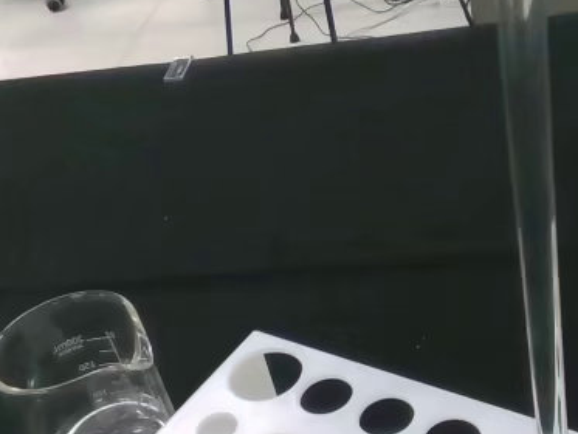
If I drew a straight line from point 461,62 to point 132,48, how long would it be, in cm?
Approx. 232.5 cm.

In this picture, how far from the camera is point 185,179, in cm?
Approx. 73.0 cm.

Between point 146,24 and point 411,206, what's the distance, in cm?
Approx. 264.4 cm.

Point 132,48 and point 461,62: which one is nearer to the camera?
Point 461,62.

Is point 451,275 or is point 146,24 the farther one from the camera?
Point 146,24.

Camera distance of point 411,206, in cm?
Approx. 63.6 cm.

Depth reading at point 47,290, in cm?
Approx. 64.4 cm.

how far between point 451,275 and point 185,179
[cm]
Approx. 25.0 cm.

